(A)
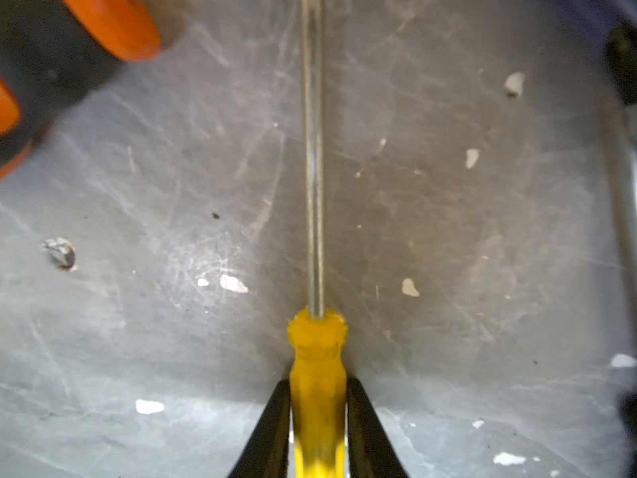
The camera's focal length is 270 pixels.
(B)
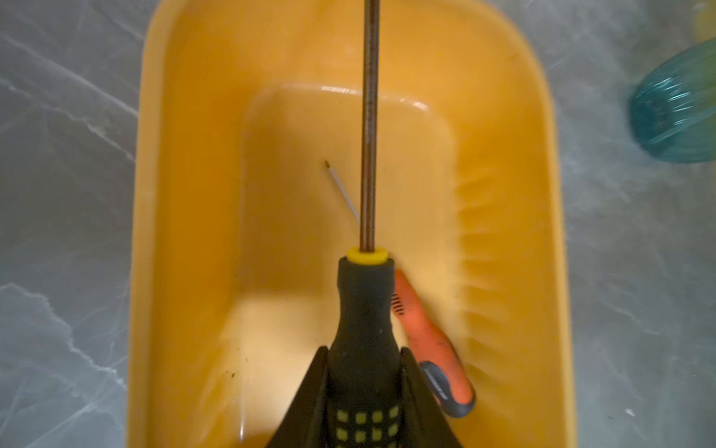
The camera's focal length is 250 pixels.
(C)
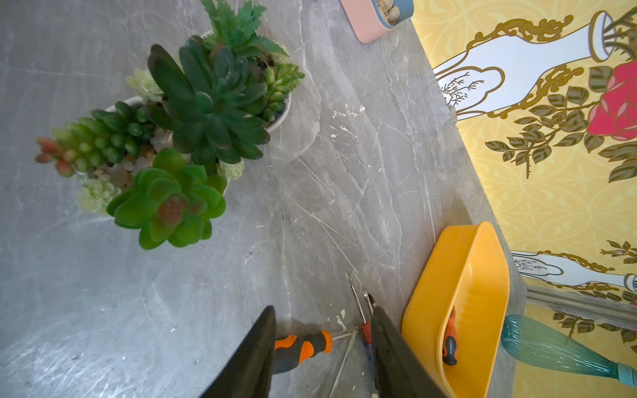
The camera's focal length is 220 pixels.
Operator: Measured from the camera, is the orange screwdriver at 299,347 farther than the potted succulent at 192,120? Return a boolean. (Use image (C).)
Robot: true
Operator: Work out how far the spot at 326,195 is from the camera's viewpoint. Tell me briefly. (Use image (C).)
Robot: Estimated at 26.6 cm.
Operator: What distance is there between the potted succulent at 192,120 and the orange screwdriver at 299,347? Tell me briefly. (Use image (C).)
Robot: About 20.0 cm, straight-line.
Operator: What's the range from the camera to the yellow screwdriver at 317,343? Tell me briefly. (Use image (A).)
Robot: Approximately 7.8 cm.
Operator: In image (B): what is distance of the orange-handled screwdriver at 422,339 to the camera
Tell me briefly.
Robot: Estimated at 14.2 cm.
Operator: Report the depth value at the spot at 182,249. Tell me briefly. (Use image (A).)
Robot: 7.6 cm.
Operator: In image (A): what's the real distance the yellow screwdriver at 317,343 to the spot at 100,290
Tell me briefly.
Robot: ~6.7 cm
